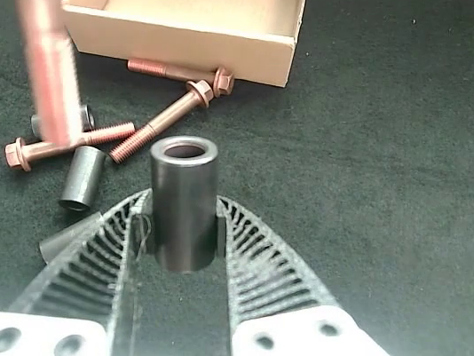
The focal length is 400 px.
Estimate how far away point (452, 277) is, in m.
0.202
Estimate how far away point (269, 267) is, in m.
0.097
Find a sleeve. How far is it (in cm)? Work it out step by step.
Location: (183, 231)
Edges: (184, 136), (184, 272)
Size in pixels = 272 - 136 = 136 px
Physical size ~ 4.1 cm
Depth = focal length * physical size / size in pixels = 400 * 4.1 / 136 = 12.1 cm
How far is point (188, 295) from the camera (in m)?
0.201
